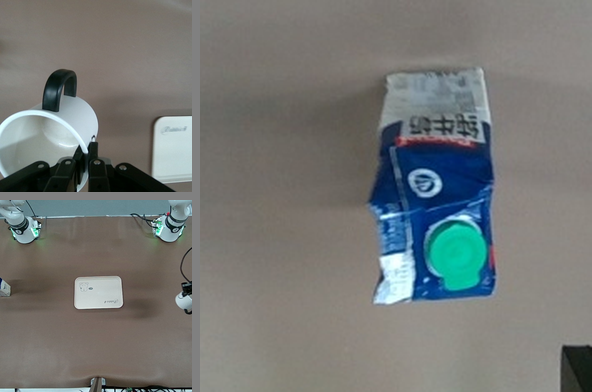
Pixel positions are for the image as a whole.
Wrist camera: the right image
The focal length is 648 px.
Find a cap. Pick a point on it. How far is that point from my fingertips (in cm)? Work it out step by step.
Where the fingertips would meet: pixel (371, 357), depth ≈ 16.4 cm
Cap: pixel (455, 251), depth ≈ 33.7 cm
Forward = object depth - fingertip depth = 33.7 - 16.4 = 17.3 cm
Right of the fingertips ≈ 3.3 cm
Down from the fingertips ≈ 0.7 cm
Distance = sqrt(forward^2 + right^2 + down^2) = sqrt(17.3^2 + 3.3^2 + 0.7^2) = 17.6 cm
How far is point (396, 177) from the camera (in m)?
0.347
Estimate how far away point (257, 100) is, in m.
0.523
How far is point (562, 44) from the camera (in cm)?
49.6
